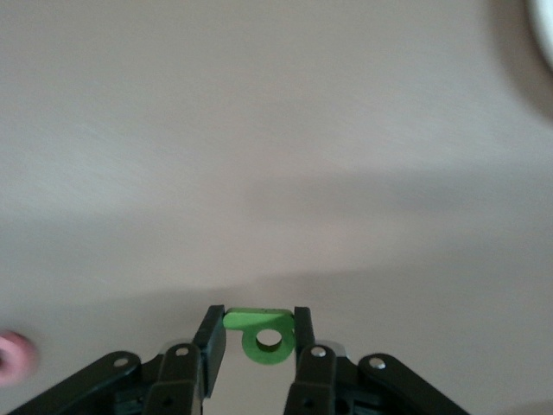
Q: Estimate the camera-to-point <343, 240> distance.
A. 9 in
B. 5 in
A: A. 9 in
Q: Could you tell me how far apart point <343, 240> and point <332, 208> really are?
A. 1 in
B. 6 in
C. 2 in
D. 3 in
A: A. 1 in
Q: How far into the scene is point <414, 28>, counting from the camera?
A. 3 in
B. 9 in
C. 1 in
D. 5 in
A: B. 9 in
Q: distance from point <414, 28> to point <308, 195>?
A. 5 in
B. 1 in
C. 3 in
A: A. 5 in
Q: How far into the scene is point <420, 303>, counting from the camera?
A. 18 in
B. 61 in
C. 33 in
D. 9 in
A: D. 9 in
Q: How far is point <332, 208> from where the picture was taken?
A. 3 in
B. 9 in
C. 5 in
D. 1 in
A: B. 9 in
